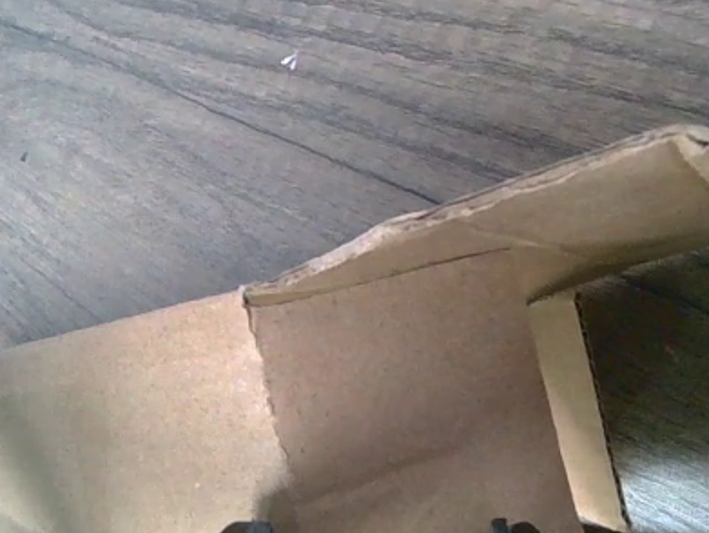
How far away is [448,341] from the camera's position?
97mm

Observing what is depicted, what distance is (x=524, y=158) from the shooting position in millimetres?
169

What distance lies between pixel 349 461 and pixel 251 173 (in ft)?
0.463

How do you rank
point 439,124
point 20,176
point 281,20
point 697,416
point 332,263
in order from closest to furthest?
point 332,263 → point 697,416 → point 439,124 → point 281,20 → point 20,176

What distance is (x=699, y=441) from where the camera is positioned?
0.469 ft

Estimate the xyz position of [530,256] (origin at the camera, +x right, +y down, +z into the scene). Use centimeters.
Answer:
(2.6, -0.1, 10.4)

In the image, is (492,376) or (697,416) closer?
(492,376)

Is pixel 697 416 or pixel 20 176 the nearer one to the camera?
pixel 697 416

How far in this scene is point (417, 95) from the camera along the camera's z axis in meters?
0.187

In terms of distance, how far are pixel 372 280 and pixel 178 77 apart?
17.1 centimetres

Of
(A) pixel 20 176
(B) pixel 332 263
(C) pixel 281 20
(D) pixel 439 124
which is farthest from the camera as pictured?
(A) pixel 20 176

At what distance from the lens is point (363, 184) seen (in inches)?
7.69

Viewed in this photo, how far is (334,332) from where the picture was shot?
0.093m

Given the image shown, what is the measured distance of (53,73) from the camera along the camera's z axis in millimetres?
281

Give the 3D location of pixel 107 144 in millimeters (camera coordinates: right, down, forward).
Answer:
(-89, -44, 260)

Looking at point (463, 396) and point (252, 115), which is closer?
point (463, 396)

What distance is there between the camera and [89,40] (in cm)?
26.9

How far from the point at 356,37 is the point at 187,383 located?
0.132 metres

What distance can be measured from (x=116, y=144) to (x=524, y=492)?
0.677 ft

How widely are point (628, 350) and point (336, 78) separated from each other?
0.109 metres

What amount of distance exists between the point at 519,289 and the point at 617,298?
0.209 ft

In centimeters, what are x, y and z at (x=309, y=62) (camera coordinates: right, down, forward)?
(-1.3, -5.9, 20.9)

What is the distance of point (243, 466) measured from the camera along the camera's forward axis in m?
0.094
